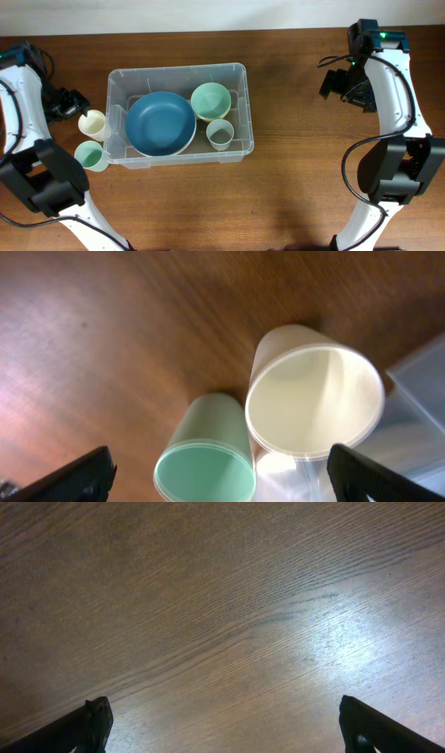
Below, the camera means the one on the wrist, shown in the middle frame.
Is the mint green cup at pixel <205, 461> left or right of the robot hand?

left

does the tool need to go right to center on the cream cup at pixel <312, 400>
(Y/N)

Y

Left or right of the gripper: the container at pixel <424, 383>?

right

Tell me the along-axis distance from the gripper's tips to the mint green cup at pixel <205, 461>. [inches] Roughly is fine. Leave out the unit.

3

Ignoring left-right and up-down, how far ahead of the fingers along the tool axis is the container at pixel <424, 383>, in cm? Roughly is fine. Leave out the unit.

11

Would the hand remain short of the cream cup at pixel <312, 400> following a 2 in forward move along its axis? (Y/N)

Y

